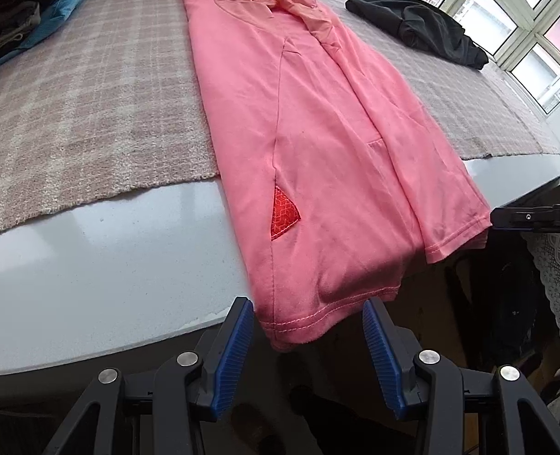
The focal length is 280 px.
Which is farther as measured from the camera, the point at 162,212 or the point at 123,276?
the point at 162,212

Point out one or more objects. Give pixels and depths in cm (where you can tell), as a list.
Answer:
- bench (83, 266): 12.3 cm
- checked mat (74, 101)

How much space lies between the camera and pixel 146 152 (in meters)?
0.16

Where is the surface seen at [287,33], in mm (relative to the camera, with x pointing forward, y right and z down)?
(282, 2, -233)

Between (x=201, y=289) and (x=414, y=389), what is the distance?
0.351 feet

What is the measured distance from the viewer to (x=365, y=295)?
0.556 feet

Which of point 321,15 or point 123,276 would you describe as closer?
point 123,276

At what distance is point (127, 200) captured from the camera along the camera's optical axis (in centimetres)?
14.6

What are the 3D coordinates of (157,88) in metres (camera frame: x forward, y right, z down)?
(0.192, -0.101, -0.110)

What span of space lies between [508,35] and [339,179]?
5.967 ft

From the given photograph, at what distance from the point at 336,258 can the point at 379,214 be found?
0.174ft

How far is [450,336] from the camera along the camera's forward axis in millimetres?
658

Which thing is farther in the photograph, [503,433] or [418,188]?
[418,188]

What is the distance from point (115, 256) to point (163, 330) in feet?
0.15

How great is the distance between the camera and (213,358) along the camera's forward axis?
7.6 cm

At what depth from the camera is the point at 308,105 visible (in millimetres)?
212

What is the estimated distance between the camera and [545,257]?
2.272 feet

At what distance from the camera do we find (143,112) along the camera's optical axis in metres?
0.18
